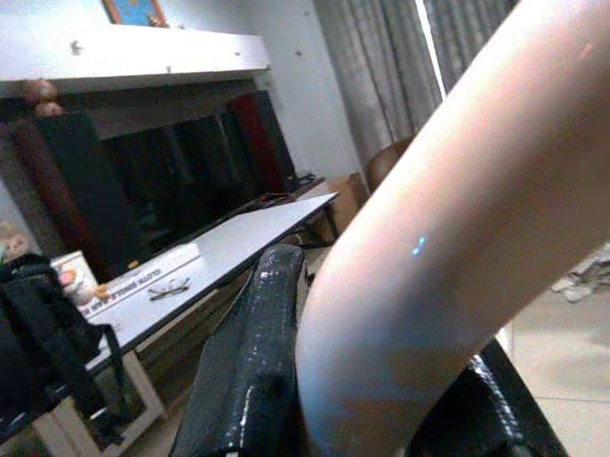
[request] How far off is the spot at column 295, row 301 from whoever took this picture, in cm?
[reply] 7.0 centimetres or so.
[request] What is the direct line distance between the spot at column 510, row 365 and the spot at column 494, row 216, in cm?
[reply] 3.1 centimetres or so.
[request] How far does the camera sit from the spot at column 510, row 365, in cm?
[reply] Close to 6.5 centimetres.
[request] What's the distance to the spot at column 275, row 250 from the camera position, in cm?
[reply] It's about 9.0 centimetres away.
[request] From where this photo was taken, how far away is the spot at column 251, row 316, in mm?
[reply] It's about 65 millimetres away.
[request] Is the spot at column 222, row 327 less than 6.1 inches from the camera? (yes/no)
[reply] Yes
